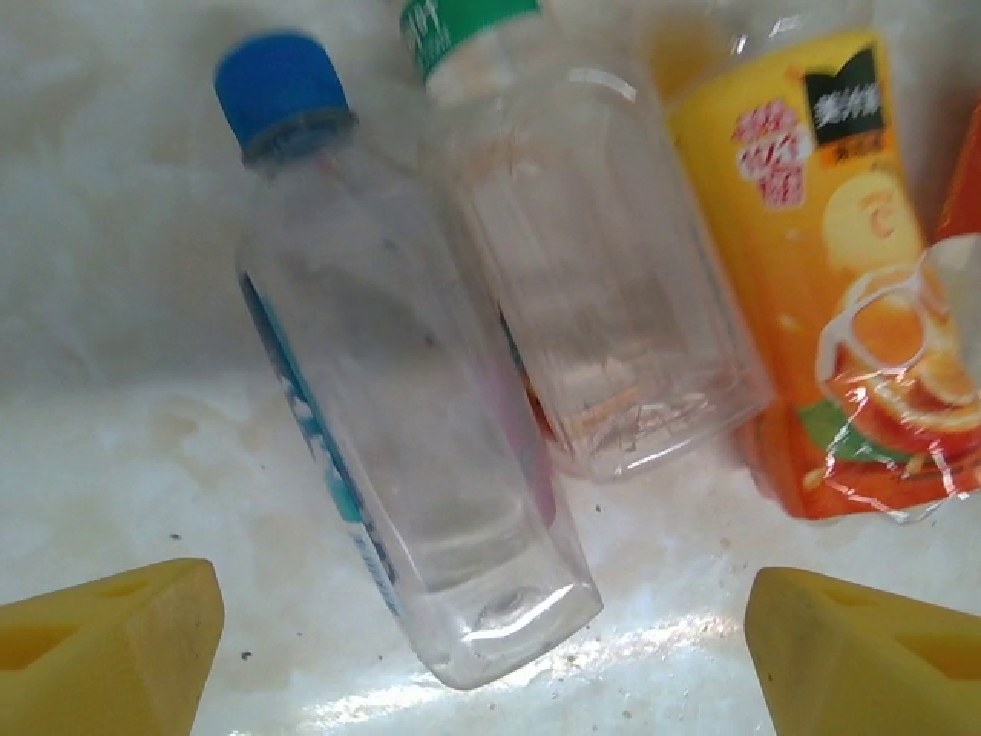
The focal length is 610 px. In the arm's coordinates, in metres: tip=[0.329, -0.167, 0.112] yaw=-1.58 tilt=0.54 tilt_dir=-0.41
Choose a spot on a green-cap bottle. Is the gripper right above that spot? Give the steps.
Green-cap bottle: at (598, 292)
Going straight down, the gripper lands at: (438, 527)
Error right in the image: about 0.039 m
Error up in the image: about 0.056 m
Image right, in the arm's axes = (cos(yaw), sin(yaw)) = (cos(-1.58), sin(-1.58)) = (-0.009, -1.000)
Image up, in the arm's axes = (-sin(yaw), cos(yaw)) = (1.000, -0.009)
Move = error right * image right + error up * image up = 0.039 * (-0.009, -1.000) + 0.056 * (1.000, -0.009) = (0.056, -0.040) m
Target = tip + move = (0.329, -0.167) + (0.056, -0.040) = (0.385, -0.207) m
Length of the move = sqrt(0.056^2 + (-0.040)^2) = 0.069 m
Lined up (within 0.02 m)? 0.069 >= 0.02, so no
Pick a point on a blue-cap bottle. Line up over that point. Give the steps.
Blue-cap bottle: at (416, 446)
Going straight down, the gripper lands at: (438, 527)
Error right in the image: about -0.005 m
Error up in the image: about 0.019 m
Image right, in the arm's axes = (cos(yaw), sin(yaw)) = (cos(-1.58), sin(-1.58)) = (-0.009, -1.000)
Image up, in the arm's axes = (-sin(yaw), cos(yaw)) = (1.000, -0.009)
Move = error right * image right + error up * image up = -0.005 * (-0.009, -1.000) + 0.019 * (1.000, -0.009) = (0.019, 0.005) m
Target = tip + move = (0.329, -0.167) + (0.019, 0.005) = (0.348, -0.162) m
Length of the move = sqrt(0.019^2 + 0.005^2) = 0.01965 m
Already lined up (within 0.02 m)? 0.01965 < 0.02, so yes
